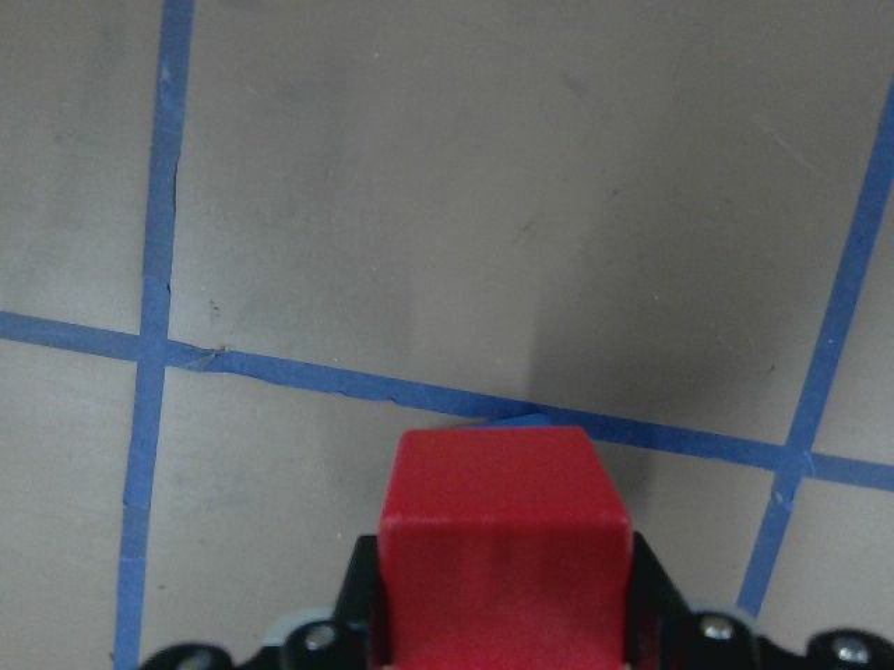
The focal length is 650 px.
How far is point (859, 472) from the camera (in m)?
0.24
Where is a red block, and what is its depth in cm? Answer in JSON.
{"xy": [507, 536], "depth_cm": 13.0}
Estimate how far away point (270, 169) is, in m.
0.22
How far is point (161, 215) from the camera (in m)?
0.22
